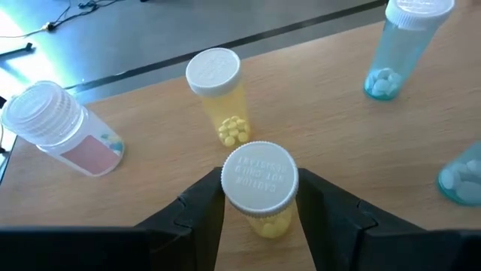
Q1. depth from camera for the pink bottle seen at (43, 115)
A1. approx. 12.4 centimeters

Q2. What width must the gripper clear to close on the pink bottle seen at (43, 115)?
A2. approx. 3.1 centimeters

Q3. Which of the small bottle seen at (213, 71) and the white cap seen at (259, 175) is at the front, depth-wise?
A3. the white cap

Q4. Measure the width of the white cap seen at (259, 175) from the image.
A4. approx. 2.7 centimeters

